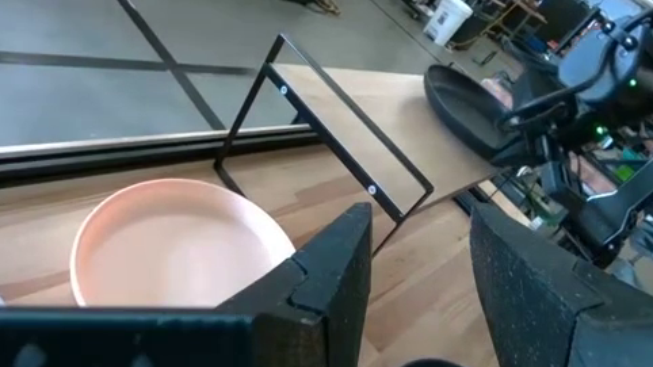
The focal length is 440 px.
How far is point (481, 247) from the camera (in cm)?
9.5
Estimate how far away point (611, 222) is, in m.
0.635
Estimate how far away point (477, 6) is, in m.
4.605
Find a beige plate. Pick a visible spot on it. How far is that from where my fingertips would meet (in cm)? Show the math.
Where the fingertips would meet: at (428, 224), depth ≈ 11.0 cm
Beige plate: at (178, 243), depth ≈ 38.8 cm
Ahead = object depth − fingertip depth = 38.8 − 11.0 = 27.8 cm
Right of the fingertips ≈ -19.6 cm
Down from the fingertips ≈ 6.6 cm
Distance = √(ahead² + right² + down²) = √(27.8² + (-19.6)² + 6.6²) = 34.6 cm
